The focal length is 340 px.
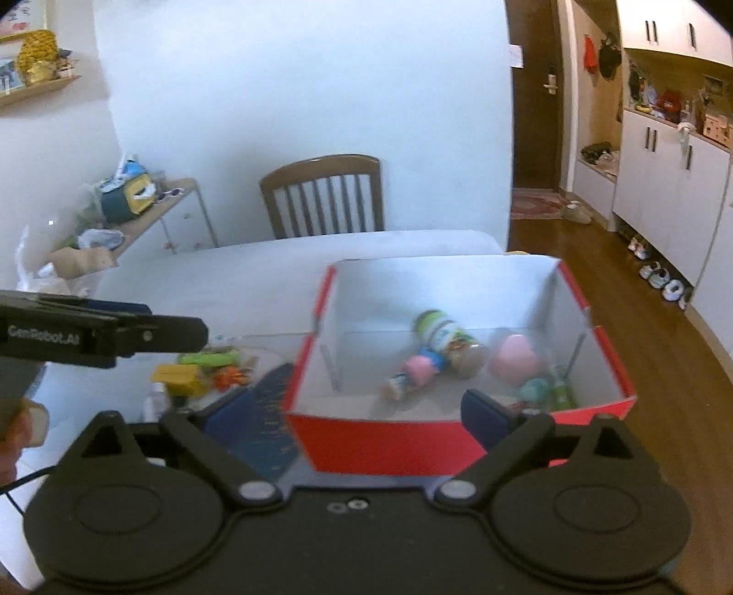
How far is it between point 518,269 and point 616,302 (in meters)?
1.66

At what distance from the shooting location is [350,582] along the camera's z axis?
37 mm

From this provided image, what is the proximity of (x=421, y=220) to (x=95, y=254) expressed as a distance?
3.939 feet

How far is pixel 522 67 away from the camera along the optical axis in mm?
1990

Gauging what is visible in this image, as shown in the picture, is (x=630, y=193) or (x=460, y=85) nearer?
(x=460, y=85)

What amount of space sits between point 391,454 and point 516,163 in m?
2.98

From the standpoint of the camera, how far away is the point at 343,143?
115.8 centimetres

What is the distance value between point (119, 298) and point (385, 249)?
1.992 feet

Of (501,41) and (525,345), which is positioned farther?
(501,41)

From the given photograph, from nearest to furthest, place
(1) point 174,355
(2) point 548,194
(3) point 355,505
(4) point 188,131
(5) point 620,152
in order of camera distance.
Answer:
(3) point 355,505
(1) point 174,355
(4) point 188,131
(5) point 620,152
(2) point 548,194

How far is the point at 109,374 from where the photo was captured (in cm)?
45.5

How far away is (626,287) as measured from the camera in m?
1.57

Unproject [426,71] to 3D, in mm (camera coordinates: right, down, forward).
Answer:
(238, -854, 965)

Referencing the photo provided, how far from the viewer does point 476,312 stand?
41.8 centimetres

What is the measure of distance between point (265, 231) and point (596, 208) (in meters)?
2.48

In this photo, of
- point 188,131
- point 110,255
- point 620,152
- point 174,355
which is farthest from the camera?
point 620,152

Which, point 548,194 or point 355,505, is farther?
point 548,194

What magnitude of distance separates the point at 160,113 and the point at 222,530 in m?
1.53

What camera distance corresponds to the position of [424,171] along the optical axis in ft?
3.99

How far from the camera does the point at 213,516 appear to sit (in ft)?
0.15

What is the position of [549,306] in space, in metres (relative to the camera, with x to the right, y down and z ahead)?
(0.244, -0.008, 0.390)

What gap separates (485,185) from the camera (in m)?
1.23

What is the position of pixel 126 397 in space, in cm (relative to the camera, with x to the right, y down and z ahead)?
(-34.7, 12.6, 41.0)
